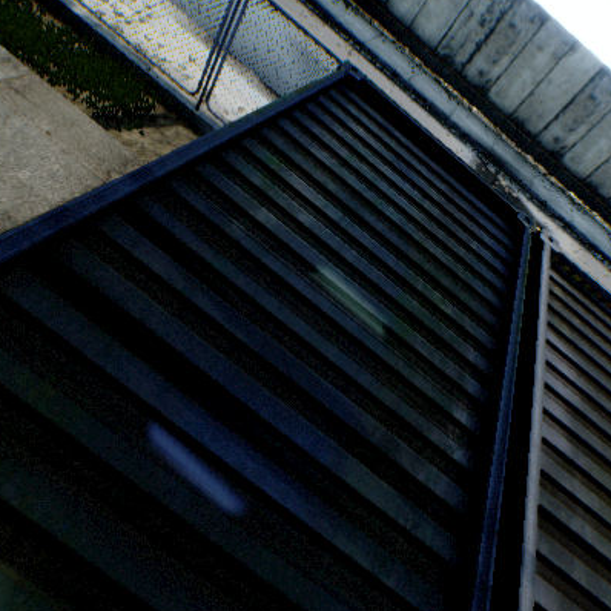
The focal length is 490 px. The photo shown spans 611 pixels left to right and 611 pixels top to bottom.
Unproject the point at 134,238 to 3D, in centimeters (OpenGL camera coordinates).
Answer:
(-84, 31, -243)

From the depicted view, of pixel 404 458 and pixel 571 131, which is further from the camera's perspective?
pixel 571 131

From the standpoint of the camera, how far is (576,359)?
4.25 meters

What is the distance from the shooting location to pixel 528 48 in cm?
1876

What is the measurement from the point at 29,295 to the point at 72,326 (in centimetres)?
20

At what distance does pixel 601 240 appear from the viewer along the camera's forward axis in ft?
61.5

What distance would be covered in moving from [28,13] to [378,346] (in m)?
9.02

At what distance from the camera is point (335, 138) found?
446 centimetres

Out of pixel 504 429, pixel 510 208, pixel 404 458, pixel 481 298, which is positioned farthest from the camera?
pixel 510 208

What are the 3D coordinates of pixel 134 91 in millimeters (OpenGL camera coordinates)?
(-2932, 3552, -8808)

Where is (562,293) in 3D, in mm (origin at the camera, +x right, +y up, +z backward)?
(2511, 72, -5005)

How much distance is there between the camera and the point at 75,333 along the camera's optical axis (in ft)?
6.32

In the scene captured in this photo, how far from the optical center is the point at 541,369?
3566mm

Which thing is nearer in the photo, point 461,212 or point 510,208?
point 461,212

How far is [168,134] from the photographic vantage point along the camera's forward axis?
8.81m

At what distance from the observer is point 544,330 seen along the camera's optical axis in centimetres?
399

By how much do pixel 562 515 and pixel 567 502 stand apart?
165mm

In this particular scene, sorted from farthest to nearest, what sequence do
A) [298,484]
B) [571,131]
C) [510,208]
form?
[571,131] > [510,208] > [298,484]

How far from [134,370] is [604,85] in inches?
832

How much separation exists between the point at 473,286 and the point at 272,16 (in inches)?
550

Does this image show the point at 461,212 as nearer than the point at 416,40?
Yes

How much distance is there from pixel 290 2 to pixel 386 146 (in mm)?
14448

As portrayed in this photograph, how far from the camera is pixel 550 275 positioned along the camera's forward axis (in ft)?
16.8
